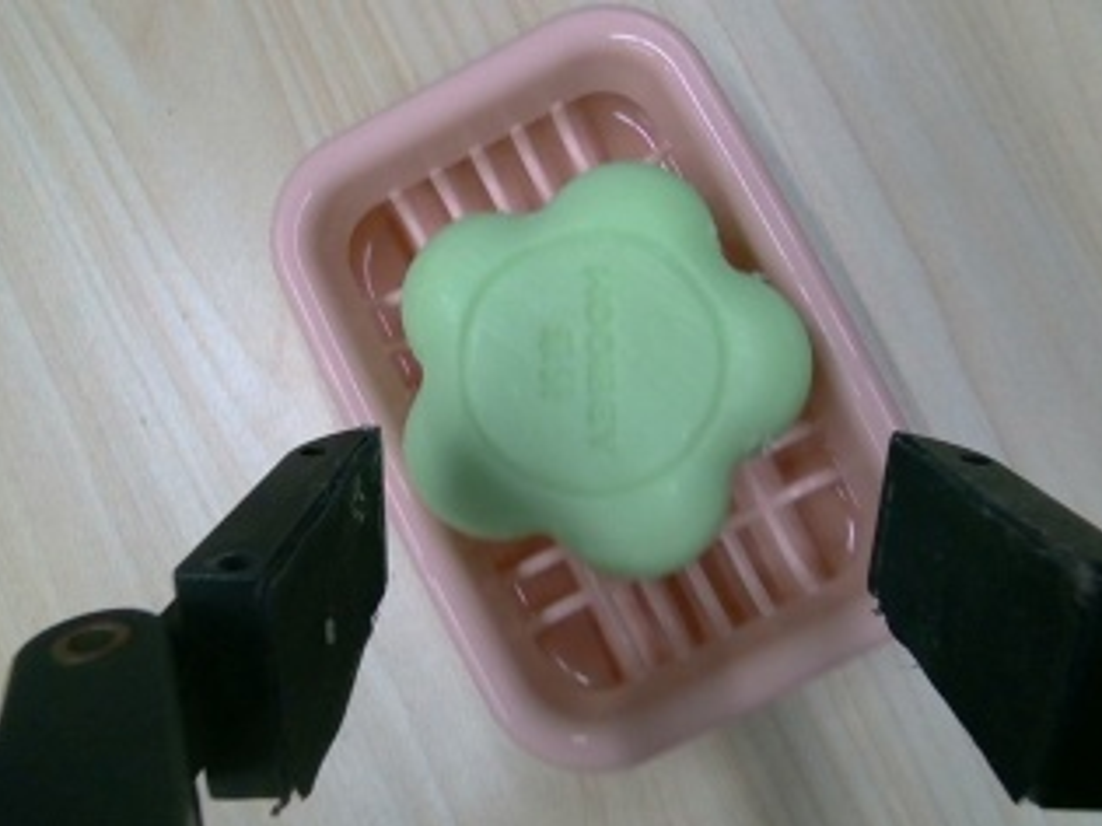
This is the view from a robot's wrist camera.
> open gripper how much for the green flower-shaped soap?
2.4 in
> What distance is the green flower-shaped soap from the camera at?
4.4 in
